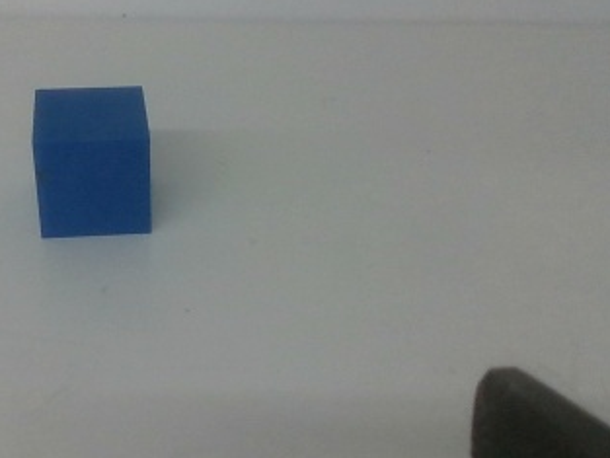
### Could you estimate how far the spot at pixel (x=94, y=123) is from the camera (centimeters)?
around 37.5 cm

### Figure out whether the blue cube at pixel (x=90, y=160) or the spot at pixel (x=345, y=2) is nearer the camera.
the blue cube at pixel (x=90, y=160)

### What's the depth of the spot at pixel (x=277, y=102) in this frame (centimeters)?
around 52.3 cm

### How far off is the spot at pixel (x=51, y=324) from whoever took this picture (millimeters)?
around 346 mm

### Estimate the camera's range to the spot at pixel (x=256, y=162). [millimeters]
around 463 mm

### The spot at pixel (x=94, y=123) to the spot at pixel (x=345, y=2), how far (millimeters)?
around 301 mm

